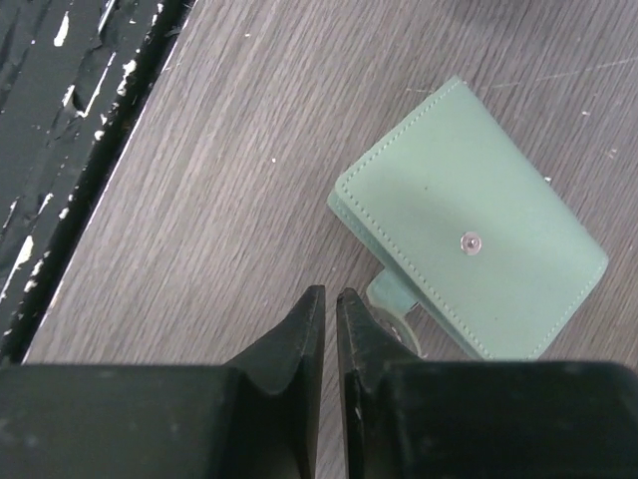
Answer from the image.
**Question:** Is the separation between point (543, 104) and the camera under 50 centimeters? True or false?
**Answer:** true

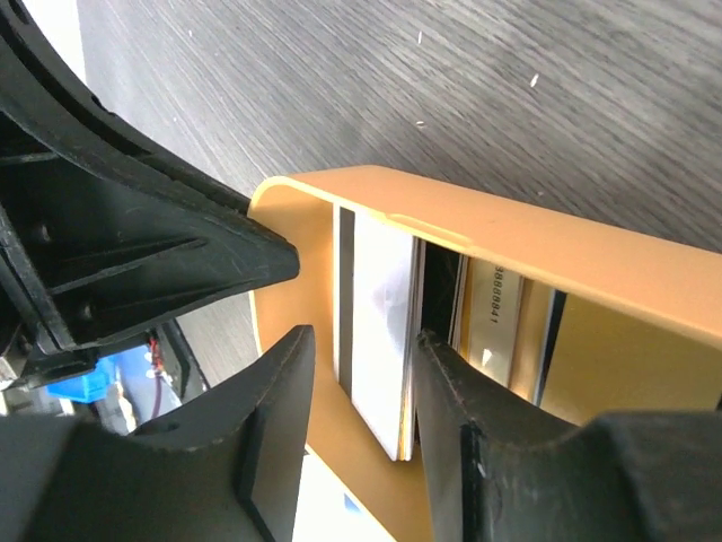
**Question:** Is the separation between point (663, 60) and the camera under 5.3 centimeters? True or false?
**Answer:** false

